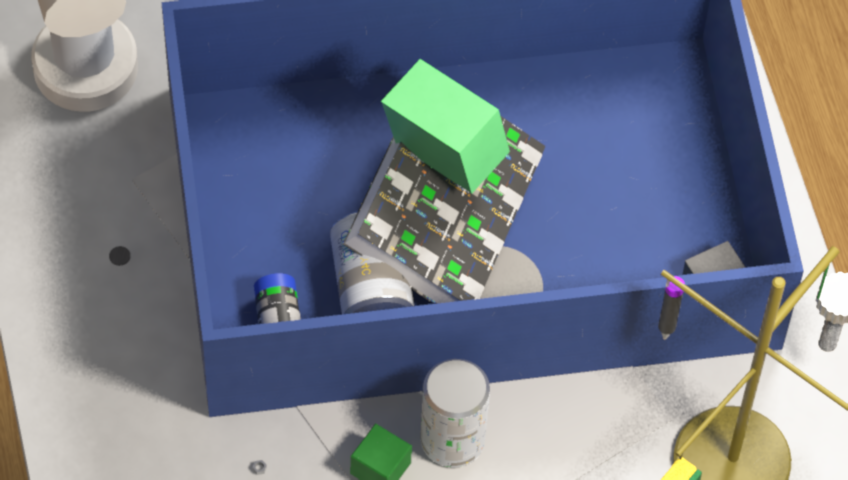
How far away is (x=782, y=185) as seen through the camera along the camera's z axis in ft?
10.224

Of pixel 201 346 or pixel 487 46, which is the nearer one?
pixel 201 346

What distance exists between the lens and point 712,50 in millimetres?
3352

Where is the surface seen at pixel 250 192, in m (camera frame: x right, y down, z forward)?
(-0.185, -0.051, 3.290)

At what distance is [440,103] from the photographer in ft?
10.267

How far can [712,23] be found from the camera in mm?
3335

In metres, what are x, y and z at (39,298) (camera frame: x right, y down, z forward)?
(-0.402, 0.061, 3.224)

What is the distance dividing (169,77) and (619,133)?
1.618ft

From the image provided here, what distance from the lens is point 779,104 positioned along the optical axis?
173.81 inches

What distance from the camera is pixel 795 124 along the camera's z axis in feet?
14.433

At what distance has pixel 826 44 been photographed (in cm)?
446.7

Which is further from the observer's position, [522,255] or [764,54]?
[764,54]

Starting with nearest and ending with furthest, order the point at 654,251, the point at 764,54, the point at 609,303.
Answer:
1. the point at 609,303
2. the point at 654,251
3. the point at 764,54

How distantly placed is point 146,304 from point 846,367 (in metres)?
0.732

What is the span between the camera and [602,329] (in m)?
3.116

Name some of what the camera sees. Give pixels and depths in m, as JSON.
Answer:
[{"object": "coin", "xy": [119, 255], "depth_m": 3.250}]

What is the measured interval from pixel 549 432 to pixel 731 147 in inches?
15.25

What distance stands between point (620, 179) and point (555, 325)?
27.5 cm
